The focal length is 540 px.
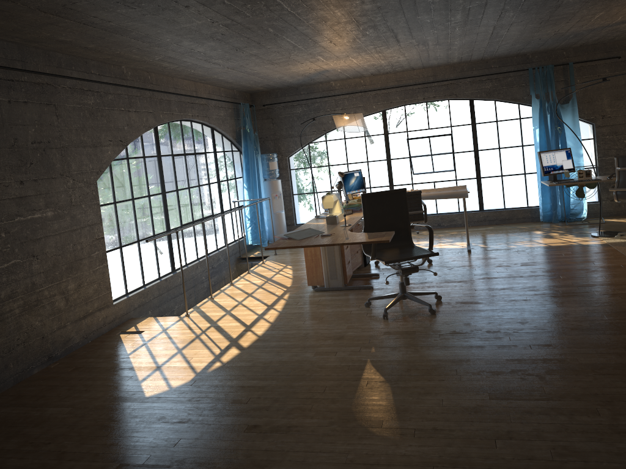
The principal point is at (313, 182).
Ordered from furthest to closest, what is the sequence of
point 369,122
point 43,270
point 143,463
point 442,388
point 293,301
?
1. point 369,122
2. point 293,301
3. point 43,270
4. point 442,388
5. point 143,463

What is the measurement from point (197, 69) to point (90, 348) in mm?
3246

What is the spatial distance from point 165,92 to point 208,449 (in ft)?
13.9

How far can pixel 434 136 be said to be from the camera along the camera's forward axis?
8195mm

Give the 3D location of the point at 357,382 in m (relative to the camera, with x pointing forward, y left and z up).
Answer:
(3.30, -0.27, -1.23)

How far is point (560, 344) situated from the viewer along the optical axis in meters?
3.54

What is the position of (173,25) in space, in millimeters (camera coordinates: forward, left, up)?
(4153, 1075, 1208)

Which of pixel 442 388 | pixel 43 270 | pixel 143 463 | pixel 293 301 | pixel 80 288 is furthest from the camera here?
pixel 293 301

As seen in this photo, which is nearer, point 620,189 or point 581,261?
point 581,261

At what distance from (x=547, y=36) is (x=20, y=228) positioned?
20.0 feet

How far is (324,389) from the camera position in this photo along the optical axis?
10.7 feet

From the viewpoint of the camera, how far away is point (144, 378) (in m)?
3.74

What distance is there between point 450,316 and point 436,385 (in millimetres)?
1228

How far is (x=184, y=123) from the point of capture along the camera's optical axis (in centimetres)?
2863

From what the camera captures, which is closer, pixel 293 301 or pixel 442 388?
pixel 442 388

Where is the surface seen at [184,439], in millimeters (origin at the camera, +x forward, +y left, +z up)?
(2848, 676, -1359)

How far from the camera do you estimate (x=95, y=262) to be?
4863 mm

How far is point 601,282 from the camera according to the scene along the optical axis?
4780mm

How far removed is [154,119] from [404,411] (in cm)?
436

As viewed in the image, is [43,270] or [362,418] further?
[43,270]

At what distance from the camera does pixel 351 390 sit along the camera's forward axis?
3.20m

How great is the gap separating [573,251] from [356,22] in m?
3.59

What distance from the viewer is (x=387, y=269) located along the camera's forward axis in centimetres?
615
